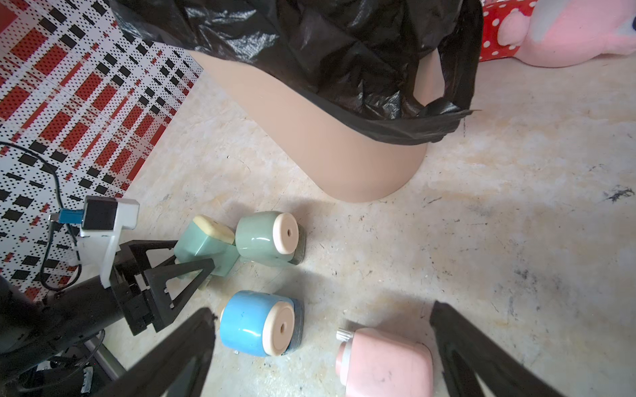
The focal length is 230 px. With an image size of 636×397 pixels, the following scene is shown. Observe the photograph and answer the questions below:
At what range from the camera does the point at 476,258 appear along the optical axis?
10.03 inches

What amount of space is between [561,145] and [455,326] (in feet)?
1.07

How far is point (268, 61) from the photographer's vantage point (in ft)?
0.41

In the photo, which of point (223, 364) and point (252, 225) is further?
point (223, 364)

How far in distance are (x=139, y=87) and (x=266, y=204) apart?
57.8 centimetres

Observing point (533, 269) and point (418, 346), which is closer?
point (418, 346)

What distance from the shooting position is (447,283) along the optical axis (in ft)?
0.84

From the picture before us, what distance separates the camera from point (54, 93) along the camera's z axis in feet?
1.70

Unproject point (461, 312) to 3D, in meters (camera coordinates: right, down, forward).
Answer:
(0.154, 0.114, 0.241)

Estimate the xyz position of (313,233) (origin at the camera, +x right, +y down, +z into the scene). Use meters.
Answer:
(-0.007, 0.051, 0.348)

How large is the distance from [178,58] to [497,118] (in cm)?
87.8

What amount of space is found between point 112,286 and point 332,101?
0.29 m

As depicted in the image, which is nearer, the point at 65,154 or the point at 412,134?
the point at 412,134

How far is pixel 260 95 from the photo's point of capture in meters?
0.17

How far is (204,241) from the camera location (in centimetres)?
32.1

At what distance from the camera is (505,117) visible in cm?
30.4

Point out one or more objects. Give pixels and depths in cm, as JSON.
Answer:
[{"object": "pink sharpener", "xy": [384, 364], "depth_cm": 18.4}, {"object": "square mint sharpener", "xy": [202, 241], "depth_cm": 32.1}]

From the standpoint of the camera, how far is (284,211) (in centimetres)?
38.7
